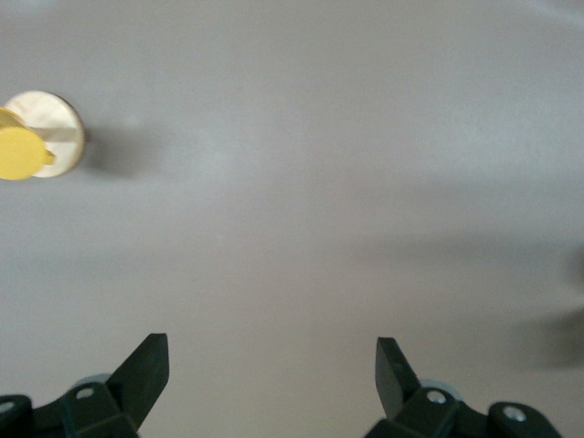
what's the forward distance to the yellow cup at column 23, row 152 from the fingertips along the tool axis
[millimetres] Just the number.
261

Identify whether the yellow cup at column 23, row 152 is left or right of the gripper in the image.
left

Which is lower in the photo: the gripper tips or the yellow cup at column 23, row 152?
the gripper tips

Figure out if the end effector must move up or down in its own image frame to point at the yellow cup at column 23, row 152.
up

